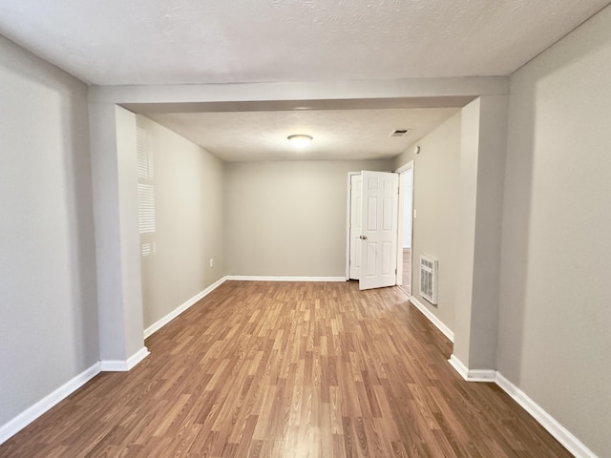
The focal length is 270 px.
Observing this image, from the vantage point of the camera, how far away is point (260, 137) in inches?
144

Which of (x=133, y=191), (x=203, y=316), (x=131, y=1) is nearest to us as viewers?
(x=131, y=1)

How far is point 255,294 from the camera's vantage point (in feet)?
14.9

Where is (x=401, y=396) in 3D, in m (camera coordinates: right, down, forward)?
(0.70, 1.23, 2.00)

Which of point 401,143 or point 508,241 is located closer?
point 508,241

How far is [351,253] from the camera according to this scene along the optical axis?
534 cm

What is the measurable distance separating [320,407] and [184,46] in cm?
252

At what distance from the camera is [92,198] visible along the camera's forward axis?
2246 mm

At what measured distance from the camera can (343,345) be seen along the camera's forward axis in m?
2.76

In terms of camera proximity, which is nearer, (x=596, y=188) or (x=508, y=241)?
(x=596, y=188)

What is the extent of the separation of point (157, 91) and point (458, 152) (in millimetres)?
2853

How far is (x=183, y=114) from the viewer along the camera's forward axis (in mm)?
2826

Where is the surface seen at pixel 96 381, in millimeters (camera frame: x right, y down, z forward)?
(-1681, 1227, 2191)

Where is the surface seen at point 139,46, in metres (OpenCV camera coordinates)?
(-1.03, -1.13, 1.69)

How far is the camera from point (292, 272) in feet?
17.9

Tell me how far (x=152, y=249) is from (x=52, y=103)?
1602 mm

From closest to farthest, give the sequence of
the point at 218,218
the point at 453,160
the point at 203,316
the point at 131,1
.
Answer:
the point at 131,1 → the point at 453,160 → the point at 203,316 → the point at 218,218

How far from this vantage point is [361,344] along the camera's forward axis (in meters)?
2.79

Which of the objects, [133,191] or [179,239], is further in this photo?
[179,239]

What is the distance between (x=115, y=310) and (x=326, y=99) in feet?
8.13

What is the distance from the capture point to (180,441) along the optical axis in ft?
5.28

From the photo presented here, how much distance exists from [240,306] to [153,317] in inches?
45.9

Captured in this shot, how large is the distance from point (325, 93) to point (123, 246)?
2105mm
